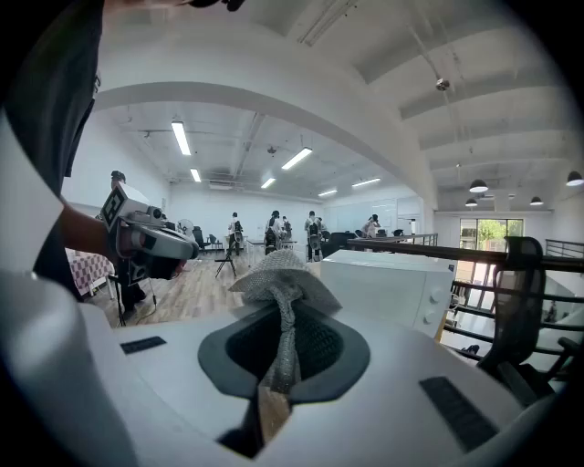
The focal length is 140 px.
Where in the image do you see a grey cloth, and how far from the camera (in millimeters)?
[284, 273], 98 millimeters

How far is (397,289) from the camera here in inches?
14.47

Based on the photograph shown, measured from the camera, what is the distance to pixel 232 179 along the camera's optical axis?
554.3 cm

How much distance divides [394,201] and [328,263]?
601.7 cm

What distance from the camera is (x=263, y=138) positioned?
3.383m

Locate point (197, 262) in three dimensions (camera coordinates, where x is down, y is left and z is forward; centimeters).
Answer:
(93.8, 294.3, 382.0)

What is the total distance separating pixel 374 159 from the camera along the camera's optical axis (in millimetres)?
1744

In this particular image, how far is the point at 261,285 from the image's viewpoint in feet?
0.328

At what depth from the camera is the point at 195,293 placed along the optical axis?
2012 mm

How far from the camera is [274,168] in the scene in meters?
5.340

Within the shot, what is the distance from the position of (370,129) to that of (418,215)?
449.4 cm

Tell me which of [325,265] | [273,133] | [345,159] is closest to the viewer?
[325,265]

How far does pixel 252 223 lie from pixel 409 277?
618.6cm

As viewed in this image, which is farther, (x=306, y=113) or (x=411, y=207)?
(x=411, y=207)

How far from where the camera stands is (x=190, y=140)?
9.380ft

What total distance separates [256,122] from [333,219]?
209.94 inches

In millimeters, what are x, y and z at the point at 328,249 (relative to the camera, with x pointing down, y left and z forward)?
(213, -472, 1683)

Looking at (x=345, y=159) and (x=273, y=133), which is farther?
(x=345, y=159)
